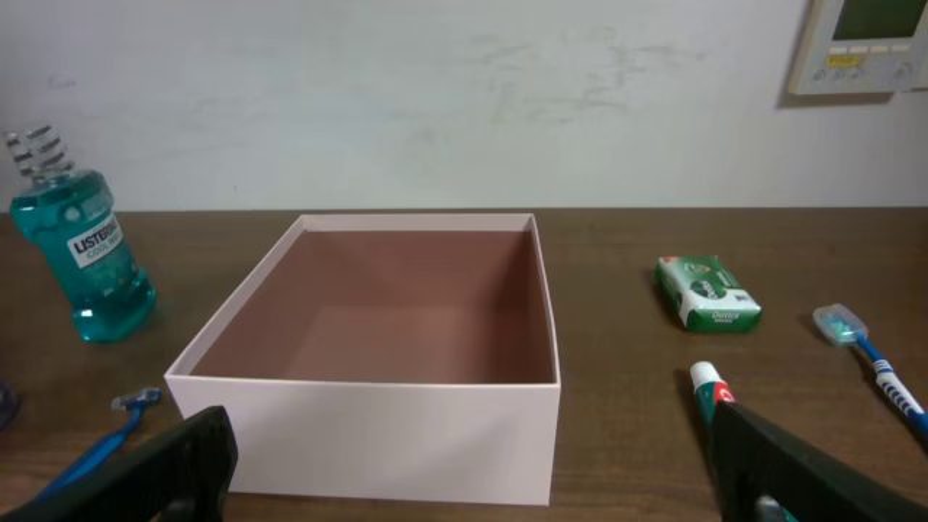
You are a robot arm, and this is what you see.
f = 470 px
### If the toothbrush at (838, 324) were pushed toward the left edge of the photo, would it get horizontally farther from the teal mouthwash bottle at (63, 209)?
no

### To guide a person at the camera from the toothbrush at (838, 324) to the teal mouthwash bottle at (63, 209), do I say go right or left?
left

